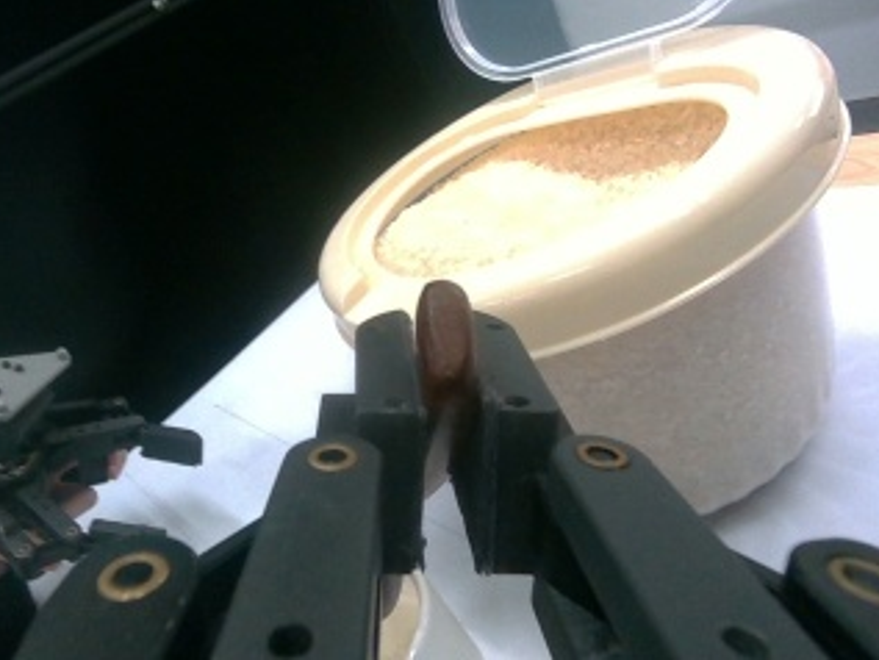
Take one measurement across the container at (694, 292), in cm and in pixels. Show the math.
True span ~ 18.7 cm
Opposite edges: (449, 128), (827, 308)
Span in the image = sqrt((827 - 449)**2 + (308 - 128)**2) = 419 px
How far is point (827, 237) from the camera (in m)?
0.337
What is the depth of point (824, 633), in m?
0.052
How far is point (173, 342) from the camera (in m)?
1.246
